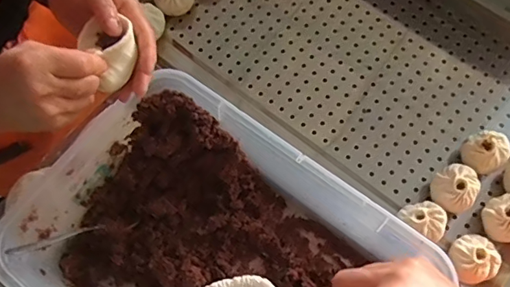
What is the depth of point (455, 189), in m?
0.526
